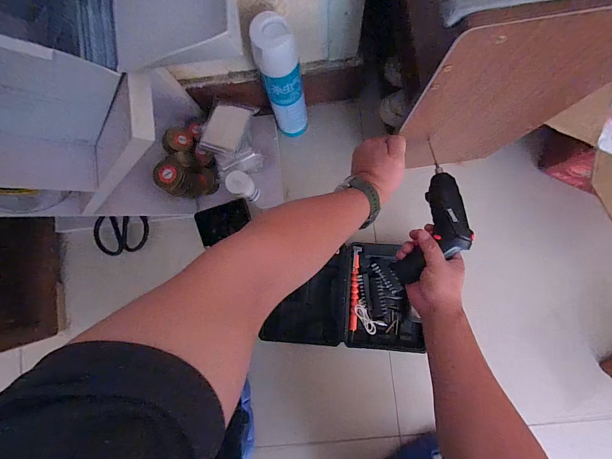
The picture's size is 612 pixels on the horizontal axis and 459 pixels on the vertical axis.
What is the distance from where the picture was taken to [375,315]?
0.616 m

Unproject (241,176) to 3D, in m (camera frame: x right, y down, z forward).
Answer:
(-0.120, -0.098, 0.562)

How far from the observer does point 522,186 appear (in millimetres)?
676

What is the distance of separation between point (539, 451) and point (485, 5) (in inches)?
16.88

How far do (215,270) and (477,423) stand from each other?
0.332 metres

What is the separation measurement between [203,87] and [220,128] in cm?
8.0

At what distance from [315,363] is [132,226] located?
1.637ft

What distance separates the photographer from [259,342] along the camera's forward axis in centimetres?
66.5

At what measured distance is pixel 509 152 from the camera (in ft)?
2.168

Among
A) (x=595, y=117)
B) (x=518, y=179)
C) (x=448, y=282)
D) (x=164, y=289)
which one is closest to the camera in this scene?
(x=164, y=289)

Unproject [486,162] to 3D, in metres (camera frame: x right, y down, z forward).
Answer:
(0.421, -0.156, 0.694)

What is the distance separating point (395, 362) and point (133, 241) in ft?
2.022

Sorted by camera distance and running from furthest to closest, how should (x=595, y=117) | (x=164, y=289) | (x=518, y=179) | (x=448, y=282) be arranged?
(x=518, y=179) > (x=595, y=117) > (x=448, y=282) > (x=164, y=289)

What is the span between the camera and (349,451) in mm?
611

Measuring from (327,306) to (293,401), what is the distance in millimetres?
229

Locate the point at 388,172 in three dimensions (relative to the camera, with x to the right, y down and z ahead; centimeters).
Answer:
(11.8, -8.1, 42.7)

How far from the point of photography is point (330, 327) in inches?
24.24

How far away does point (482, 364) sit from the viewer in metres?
0.377

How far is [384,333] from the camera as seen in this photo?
2.018 ft

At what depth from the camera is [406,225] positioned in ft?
2.110

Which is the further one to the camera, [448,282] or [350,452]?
[350,452]

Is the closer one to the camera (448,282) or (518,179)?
(448,282)

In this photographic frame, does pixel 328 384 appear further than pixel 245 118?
Yes
